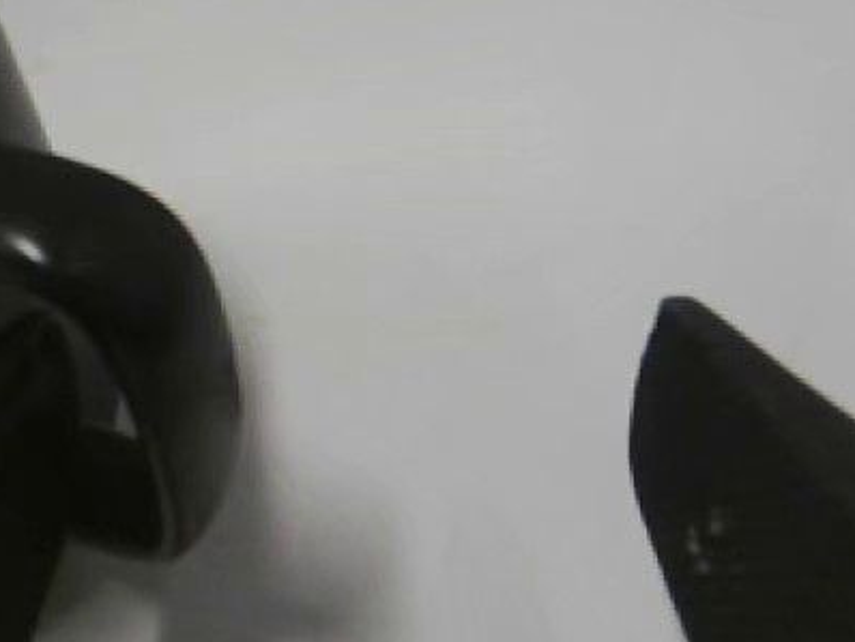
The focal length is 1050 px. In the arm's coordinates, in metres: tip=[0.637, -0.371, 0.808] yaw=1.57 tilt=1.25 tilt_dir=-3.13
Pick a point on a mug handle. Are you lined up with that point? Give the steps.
Mug handle: at (39, 224)
Where the gripper would land if it went straight down: (370, 549)
Gap right in the image ≈ -0.026 m
Gap up in the image ≈ -0.007 m (measured in the arm's xy plane; from this camera angle, the point appears above the landing spot)
Image right, in the arm's axes = (cos(yaw), sin(yaw)) = (cos(1.57), sin(1.57)) = (0.001, 1.000)
Image up, in the arm's axes = (-sin(yaw), cos(yaw)) = (-1.000, 0.001)
Move = gap right × image right + gap up × image up = -0.026 × (0.001, 1.000) + (-0.007) × (-1.000, 0.001) = (0.007, -0.026) m
Target = tip + move = (0.637, -0.371) + (0.007, -0.026) = (0.644, -0.397) m
Length of the move = √(0.007² + (-0.026)²) = 0.027 m
Lined up (within 0.02 m)? 0.027 ≥ 0.02, so no
